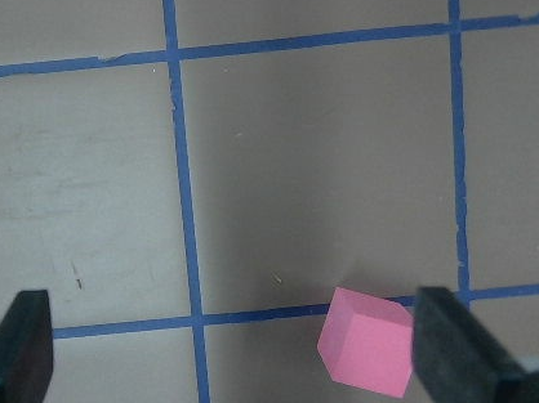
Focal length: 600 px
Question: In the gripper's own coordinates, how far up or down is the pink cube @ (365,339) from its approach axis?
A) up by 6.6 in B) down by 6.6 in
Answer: B

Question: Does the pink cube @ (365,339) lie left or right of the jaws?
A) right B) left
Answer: A

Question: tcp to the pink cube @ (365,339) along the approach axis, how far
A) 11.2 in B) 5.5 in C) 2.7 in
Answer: A

